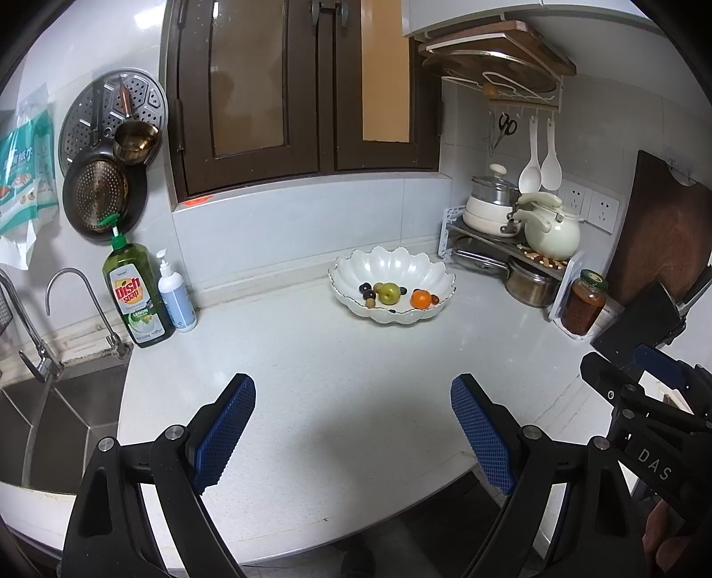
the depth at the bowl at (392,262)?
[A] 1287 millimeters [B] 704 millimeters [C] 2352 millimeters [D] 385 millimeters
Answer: B
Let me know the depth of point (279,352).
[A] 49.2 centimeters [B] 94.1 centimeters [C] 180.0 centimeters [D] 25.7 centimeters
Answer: A
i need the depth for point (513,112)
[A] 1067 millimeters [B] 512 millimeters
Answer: B
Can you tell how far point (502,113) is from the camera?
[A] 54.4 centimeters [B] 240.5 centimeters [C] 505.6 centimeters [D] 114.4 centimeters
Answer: A
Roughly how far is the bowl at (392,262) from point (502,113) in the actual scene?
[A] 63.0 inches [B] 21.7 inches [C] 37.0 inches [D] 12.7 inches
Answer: B
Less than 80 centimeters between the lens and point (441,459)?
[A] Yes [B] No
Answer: A
